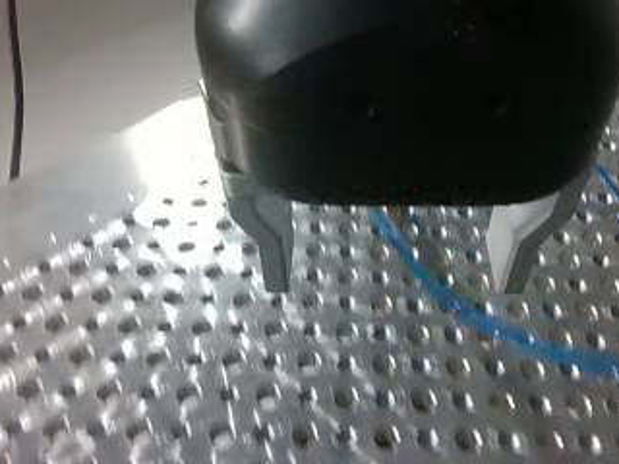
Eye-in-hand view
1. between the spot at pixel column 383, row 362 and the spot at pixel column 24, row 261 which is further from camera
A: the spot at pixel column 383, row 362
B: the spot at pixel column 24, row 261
B
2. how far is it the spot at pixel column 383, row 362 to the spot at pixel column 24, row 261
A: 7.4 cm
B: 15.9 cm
B
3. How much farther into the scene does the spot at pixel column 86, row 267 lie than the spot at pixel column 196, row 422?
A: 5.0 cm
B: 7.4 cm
A
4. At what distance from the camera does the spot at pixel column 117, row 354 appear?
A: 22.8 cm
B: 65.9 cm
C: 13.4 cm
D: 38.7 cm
A
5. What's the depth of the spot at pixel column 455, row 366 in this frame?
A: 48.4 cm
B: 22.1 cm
B
